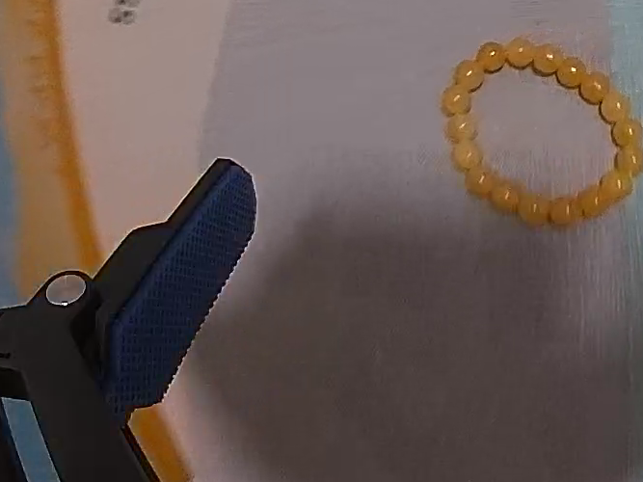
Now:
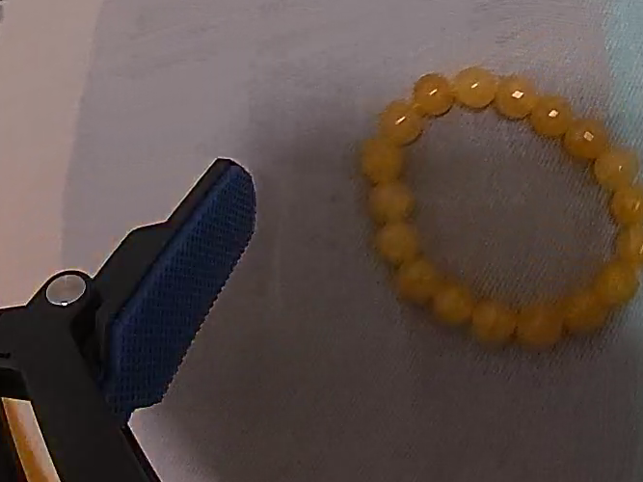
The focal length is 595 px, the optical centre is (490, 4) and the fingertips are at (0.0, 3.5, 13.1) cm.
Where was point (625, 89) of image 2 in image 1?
[622, 54]
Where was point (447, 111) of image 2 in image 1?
[500, 68]
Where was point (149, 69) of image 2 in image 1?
[277, 41]
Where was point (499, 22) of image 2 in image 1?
[536, 10]
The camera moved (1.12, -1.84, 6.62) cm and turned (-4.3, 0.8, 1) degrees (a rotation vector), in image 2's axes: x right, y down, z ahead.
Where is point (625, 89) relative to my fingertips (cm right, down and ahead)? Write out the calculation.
Match in image 1: (622, 54)
Lens distortion: small
Without the rotation = (622, 54) rotated by (4.3, -0.8, -1) degrees = (613, 7)
Parallax in y = 7 - 89 = -82 px
Pixels from centre = 7 - 4 = 3 px
Depth = (focal length * move down - pixels from centre * move ahead) / parallax = (595 * (-1.84) - 3 * 6.62) / (-82) = (-1094.8 - 19.86) / (-82) = -1114.66 / (-82) = 13.6 cm
Right of the camera = (x - centre x) * depth / focal length = (625 - 490) * 13.6 / 595 = 3.1 cm
Down from the camera = (y - centre y) * depth / focal length = (89 - 4) * 13.6 / 595 = 1.9 cm
Offset = (right, down, depth) - fingertips = (3.1, 1.9, 13.6) - (0.0, 3.5, 13.1) = (3.1, -1.6, 0.5) cm
Between the fingers? maybe
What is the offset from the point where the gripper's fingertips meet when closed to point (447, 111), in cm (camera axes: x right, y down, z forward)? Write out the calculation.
Match in image 1: (500, 68)
Lens distortion: small
Without the rotation = (500, 68) rotated by (4.3, -0.8, -1) degrees = (492, 23)
Parallax in y = 23 - 111 = -88 px
Pixels from centre = 23 - 4 = 19 px
Depth = (focal length * move down - pixels from centre * move ahead) / parallax = (595 * (-1.84) - 19 * 6.62) / (-88) = (-1094.8 - 125.78) / (-88) = -1220.58 / (-88) = 13.9 cm
Right of the camera = (x - centre x) * depth / focal length = (447 - 490) * 13.9 / 595 = -1.0 cm
Down from the camera = (y - centre y) * depth / focal length = (111 - 4) * 13.9 / 595 = 2.5 cm
Offset = (right, down, depth) - fingertips = (-1.0, 2.5, 13.9) - (0.0, 3.5, 13.1) = (-1.0, -1.0, 0.8) cm
Between the fingers? maybe
